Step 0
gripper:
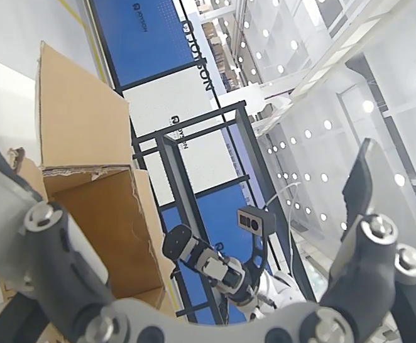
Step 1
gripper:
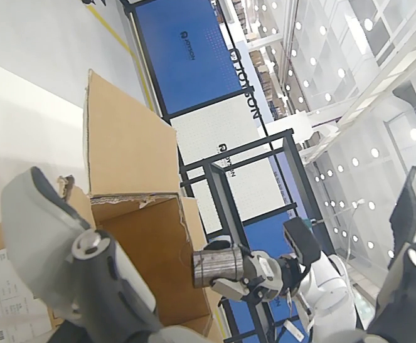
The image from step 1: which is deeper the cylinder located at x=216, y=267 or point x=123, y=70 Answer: point x=123, y=70
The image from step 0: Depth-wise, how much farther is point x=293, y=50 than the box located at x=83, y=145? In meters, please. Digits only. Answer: 5.20
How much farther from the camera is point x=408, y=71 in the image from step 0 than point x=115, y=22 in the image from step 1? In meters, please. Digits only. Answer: 1.00
